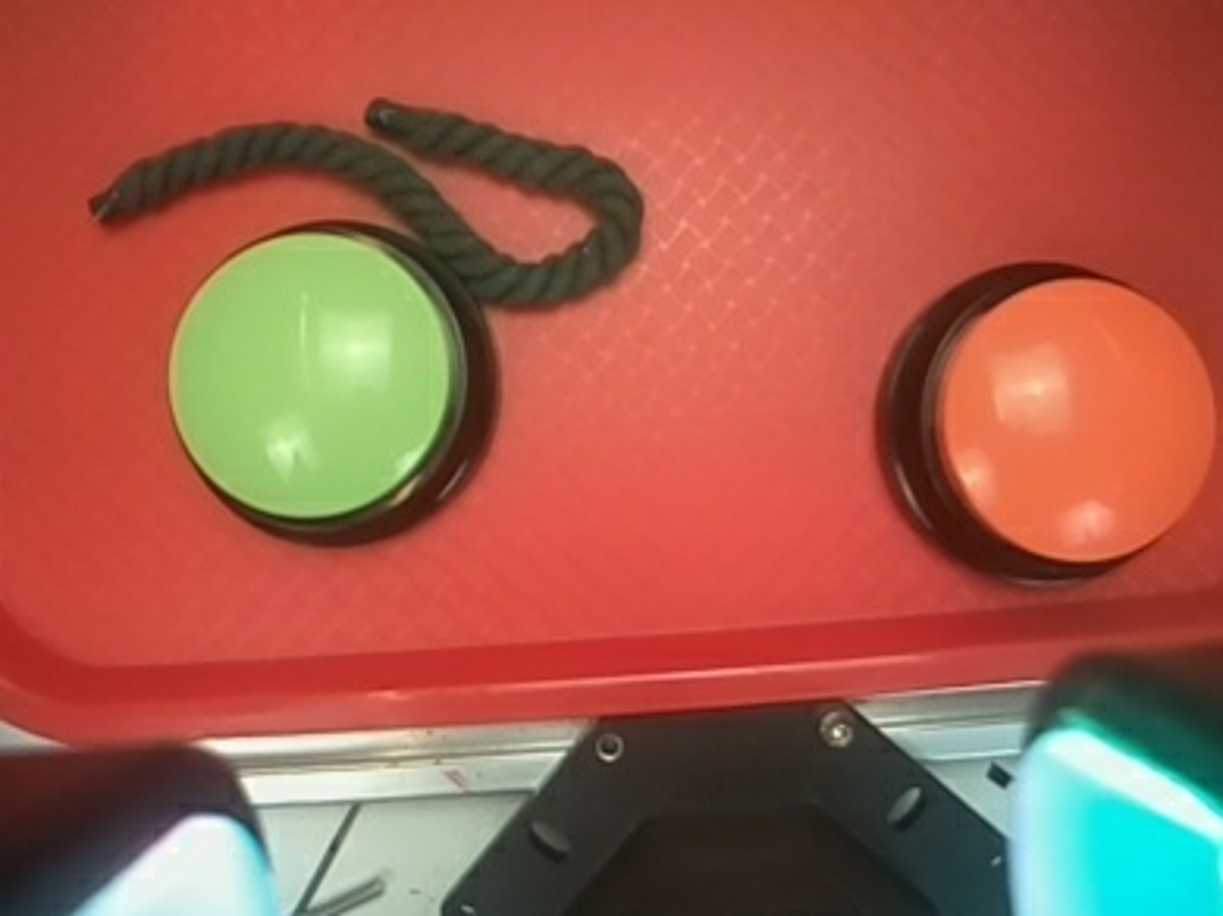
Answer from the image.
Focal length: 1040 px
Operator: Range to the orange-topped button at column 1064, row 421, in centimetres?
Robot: 25.4 cm.
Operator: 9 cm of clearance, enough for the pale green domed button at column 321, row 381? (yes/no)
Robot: Yes.
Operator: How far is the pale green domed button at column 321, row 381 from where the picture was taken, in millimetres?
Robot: 249 mm.
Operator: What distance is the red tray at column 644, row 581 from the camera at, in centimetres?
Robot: 28.5 cm.
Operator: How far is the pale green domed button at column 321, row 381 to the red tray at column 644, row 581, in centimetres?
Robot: 10.0 cm.
